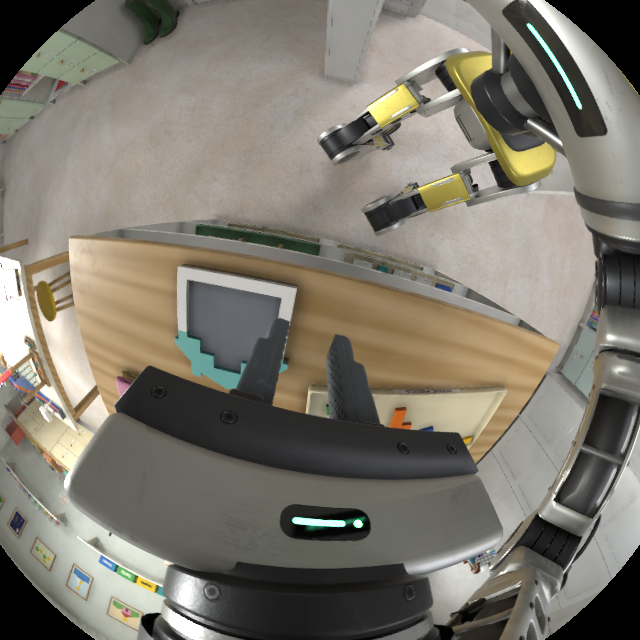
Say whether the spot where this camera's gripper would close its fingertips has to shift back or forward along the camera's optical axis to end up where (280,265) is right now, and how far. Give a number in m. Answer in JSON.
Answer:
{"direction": "forward", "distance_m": 0.139}

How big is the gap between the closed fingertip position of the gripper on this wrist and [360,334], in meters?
0.19

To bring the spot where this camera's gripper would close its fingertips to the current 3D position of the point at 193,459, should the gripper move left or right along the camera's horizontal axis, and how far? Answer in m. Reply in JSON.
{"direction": "left", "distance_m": 0.019}

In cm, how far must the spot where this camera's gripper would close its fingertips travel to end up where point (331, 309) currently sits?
16.7

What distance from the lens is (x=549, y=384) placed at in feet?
4.30

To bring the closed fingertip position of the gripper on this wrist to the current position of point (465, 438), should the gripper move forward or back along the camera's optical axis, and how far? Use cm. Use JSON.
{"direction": "forward", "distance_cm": 28.9}

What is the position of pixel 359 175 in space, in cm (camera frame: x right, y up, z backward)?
(17.4, 63.6, -89.4)

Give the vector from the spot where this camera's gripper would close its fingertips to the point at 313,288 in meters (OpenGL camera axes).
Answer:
(-0.001, 0.054, -0.151)

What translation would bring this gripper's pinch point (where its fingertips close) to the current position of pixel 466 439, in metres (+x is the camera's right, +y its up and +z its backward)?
(0.358, -0.273, -0.286)

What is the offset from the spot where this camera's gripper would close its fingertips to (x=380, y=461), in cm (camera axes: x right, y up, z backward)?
(2.4, -2.5, 9.8)

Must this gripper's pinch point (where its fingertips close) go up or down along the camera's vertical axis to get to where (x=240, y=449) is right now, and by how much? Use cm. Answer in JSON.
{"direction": "down", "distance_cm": 1.7}

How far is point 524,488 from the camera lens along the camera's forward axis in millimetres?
1142

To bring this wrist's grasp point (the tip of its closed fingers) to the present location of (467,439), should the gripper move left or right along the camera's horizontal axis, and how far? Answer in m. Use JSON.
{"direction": "right", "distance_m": 0.362}

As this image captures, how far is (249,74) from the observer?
25.54 inches

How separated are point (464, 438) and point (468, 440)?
1.6 centimetres

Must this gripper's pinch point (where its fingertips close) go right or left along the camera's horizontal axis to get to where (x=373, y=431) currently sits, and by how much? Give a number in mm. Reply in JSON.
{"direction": "right", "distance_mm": 23}

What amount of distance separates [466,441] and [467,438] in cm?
1.0

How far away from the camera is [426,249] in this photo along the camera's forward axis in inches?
40.47

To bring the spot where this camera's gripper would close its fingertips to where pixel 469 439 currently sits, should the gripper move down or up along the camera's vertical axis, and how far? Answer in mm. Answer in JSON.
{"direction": "down", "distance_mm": 276}
